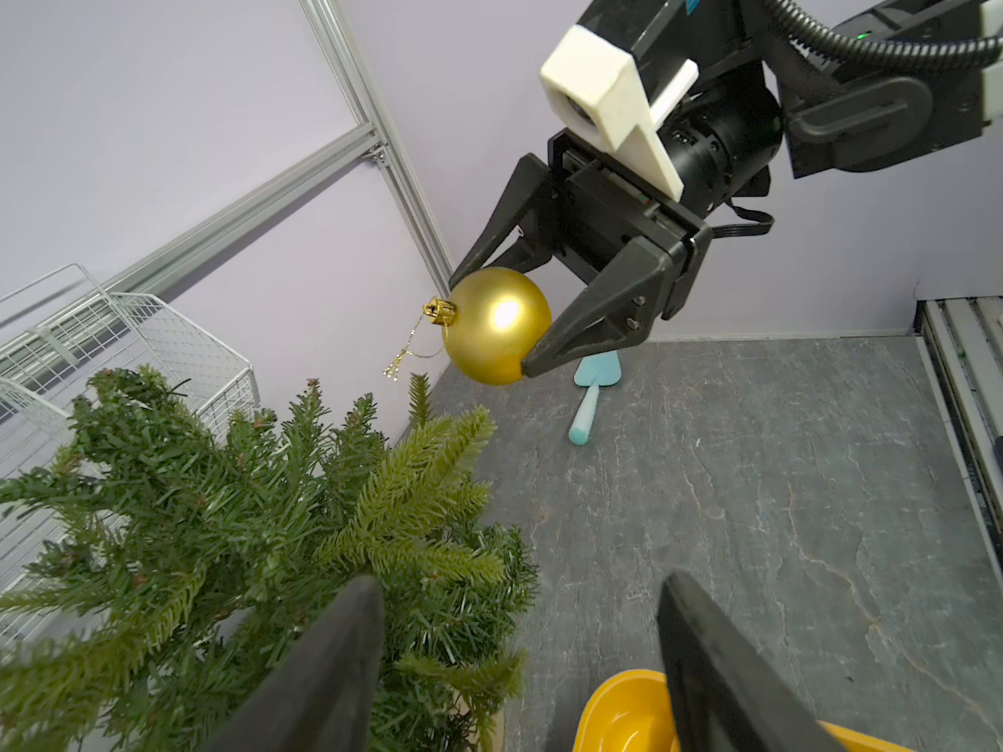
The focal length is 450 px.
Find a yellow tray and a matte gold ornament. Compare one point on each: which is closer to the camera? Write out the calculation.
Yellow tray: pixel (627, 720), depth ≈ 35.1 cm
Matte gold ornament: pixel (494, 317), depth ≈ 20.8 cm
Comparison: 20.8 < 35.1
Answer: matte gold ornament
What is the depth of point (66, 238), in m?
0.417
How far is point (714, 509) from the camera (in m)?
0.476
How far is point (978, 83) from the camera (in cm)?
19.1
